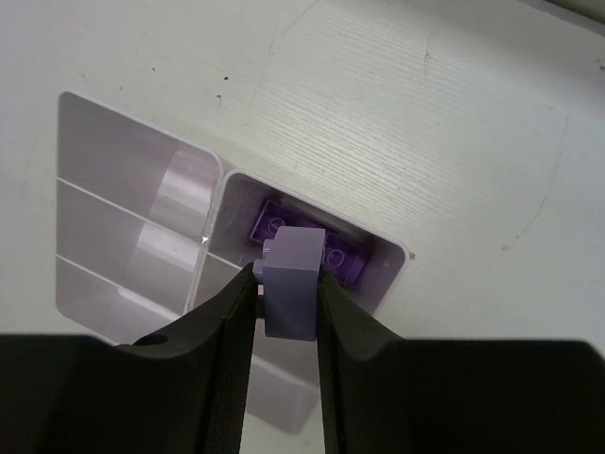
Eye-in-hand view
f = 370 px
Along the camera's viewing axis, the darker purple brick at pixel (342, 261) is twenty-five centimetres out.
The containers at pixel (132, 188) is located eighteen centimetres from the end effector's fingertips.
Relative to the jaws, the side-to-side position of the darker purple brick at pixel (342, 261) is three centimetres right.
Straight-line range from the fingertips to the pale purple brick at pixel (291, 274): two centimetres.
